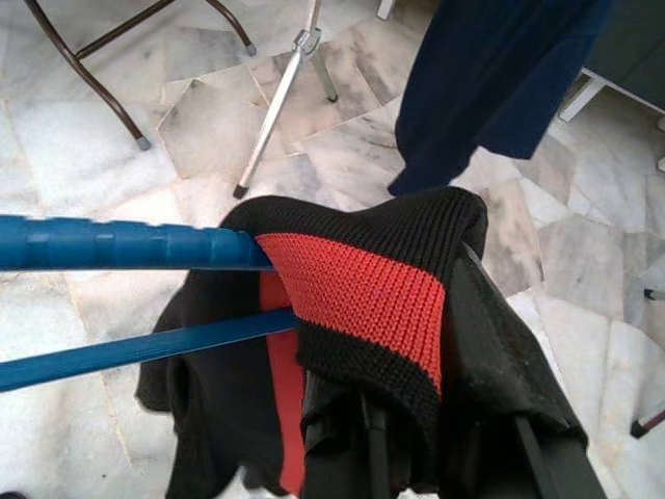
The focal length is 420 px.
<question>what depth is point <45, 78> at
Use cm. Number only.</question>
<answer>104.8</answer>
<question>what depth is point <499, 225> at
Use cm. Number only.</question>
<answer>119.3</answer>
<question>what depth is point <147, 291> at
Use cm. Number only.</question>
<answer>87.6</answer>
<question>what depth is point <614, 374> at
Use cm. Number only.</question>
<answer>106.6</answer>
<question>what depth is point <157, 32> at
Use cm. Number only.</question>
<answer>121.2</answer>
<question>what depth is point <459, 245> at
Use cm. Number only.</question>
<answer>6.9</answer>
